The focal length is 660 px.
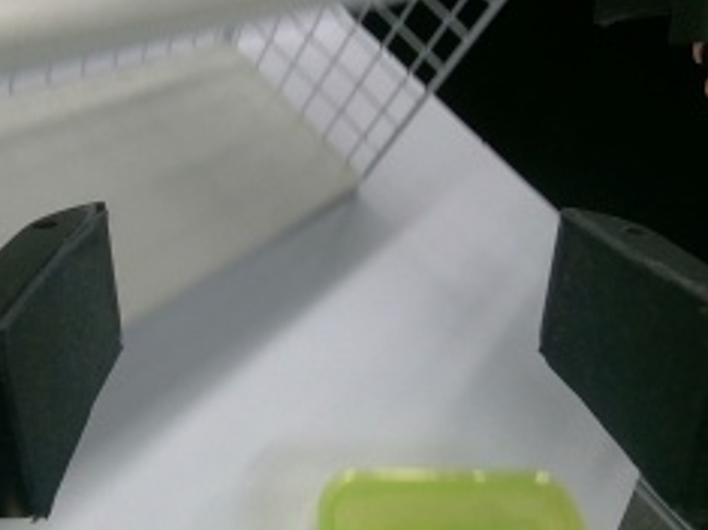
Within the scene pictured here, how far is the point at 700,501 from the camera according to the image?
0.277 feet

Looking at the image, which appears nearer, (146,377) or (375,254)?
(146,377)

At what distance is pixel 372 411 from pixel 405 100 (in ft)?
1.12

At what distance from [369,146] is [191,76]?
0.518 ft

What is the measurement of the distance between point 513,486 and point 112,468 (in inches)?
7.67

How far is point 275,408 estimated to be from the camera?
1.151 feet

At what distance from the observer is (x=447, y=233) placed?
0.54 metres

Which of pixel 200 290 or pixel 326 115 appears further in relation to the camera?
pixel 326 115

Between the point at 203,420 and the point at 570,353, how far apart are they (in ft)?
0.83

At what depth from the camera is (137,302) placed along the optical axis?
0.34 m

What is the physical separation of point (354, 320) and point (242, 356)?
8.9cm

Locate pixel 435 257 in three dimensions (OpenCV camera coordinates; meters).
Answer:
(0.060, -0.006, 0.509)

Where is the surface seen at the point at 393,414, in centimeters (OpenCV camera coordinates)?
(2.2, 8.9, 39.3)

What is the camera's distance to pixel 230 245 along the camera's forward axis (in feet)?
1.31

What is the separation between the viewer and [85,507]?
0.27 metres

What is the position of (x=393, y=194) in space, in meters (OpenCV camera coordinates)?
(0.030, -0.057, 0.532)

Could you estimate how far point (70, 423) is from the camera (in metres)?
0.09

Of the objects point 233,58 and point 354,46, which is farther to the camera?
point 354,46

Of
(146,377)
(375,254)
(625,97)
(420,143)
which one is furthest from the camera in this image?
(625,97)

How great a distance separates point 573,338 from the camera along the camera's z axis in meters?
0.11

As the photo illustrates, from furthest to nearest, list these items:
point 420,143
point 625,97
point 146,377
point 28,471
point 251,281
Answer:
1. point 625,97
2. point 420,143
3. point 251,281
4. point 146,377
5. point 28,471

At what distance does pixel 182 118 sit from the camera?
44.1 cm

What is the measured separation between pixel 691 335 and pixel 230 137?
407mm
